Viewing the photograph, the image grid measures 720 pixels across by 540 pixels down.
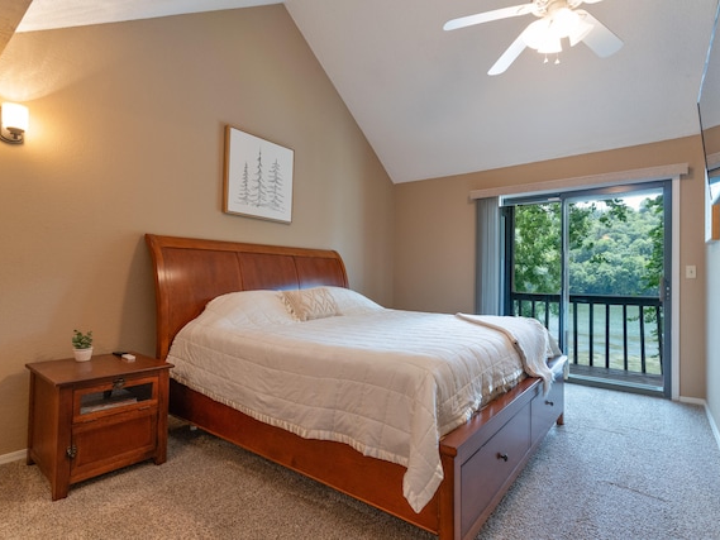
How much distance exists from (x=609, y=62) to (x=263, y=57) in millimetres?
2994

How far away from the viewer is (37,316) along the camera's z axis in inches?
89.0

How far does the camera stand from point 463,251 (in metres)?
4.68

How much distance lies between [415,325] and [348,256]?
2157 mm

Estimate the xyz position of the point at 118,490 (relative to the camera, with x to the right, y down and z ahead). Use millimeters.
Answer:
(-1198, 1092, 1918)

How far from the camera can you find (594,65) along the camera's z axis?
3.22 m

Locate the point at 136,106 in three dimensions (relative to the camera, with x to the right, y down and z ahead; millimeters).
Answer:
(-1550, -1131, 2676)

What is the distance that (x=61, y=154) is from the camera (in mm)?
2350

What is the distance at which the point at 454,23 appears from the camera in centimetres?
217

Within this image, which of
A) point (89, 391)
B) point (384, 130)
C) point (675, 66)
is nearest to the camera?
point (89, 391)

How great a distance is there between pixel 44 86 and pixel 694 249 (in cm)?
501

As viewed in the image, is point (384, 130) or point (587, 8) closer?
point (587, 8)

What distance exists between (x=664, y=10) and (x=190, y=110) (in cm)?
359

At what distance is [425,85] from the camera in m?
3.90

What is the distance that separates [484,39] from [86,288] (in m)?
3.61

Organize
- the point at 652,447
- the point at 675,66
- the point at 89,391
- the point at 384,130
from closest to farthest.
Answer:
1. the point at 89,391
2. the point at 652,447
3. the point at 675,66
4. the point at 384,130

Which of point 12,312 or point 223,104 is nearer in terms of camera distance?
point 12,312

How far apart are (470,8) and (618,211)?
2.54 meters

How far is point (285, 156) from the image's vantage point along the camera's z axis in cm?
367

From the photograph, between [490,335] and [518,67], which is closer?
[490,335]

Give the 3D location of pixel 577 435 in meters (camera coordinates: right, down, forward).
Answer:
(1.50, 1.14, 2.62)

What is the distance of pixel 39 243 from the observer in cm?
227

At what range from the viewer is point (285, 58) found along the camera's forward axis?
3.76m
